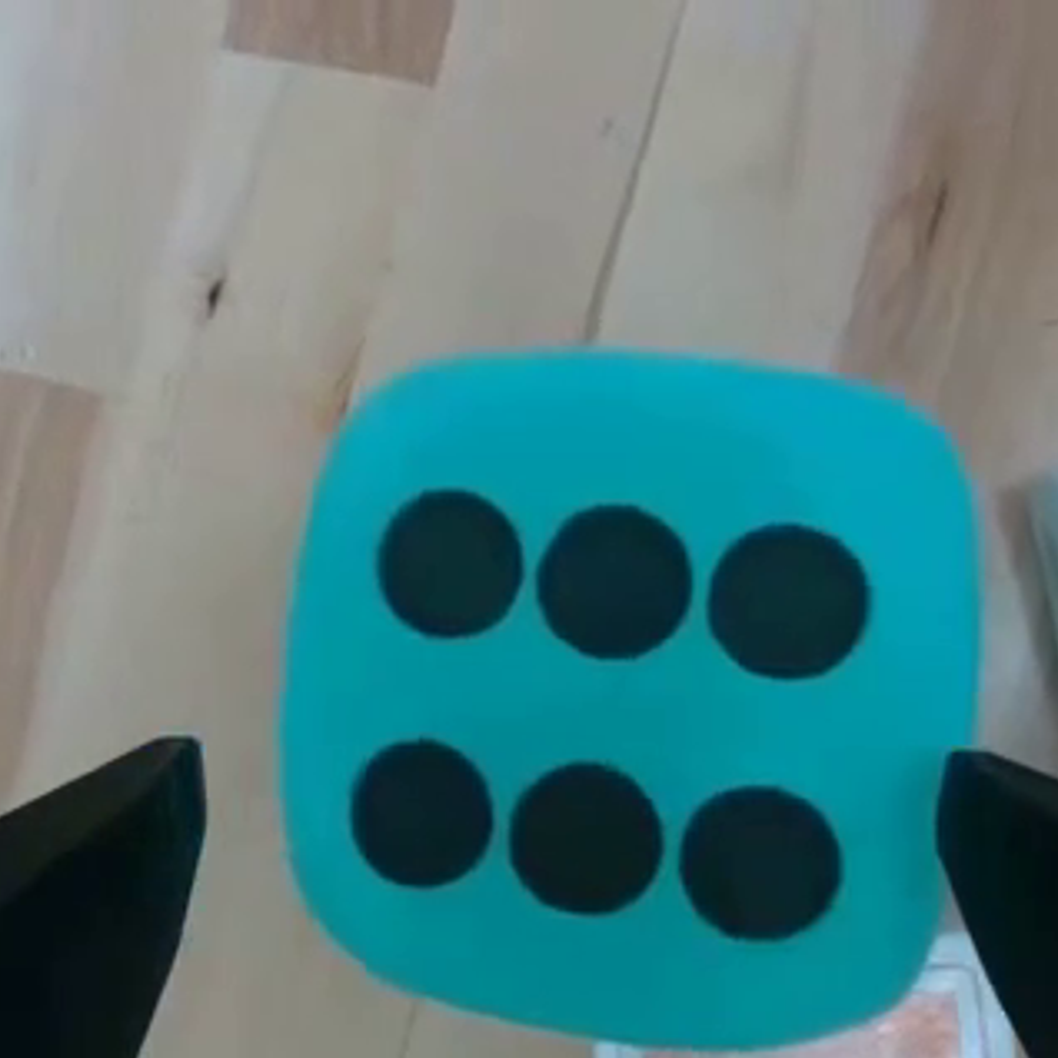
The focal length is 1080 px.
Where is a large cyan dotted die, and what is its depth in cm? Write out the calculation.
Location: (630, 710)
Opposite edges: (287, 665), (969, 730)
Apparent size = sqrt((969 - 287)**2 + (730 - 665)**2) = 685 px
Real size ~ 7.2 cm
Distance = focal length * real size / apparent size = 1080 * 7.2 / 685 = 11.4 cm
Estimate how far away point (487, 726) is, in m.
0.118
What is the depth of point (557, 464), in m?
0.117
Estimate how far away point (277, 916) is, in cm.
21.0
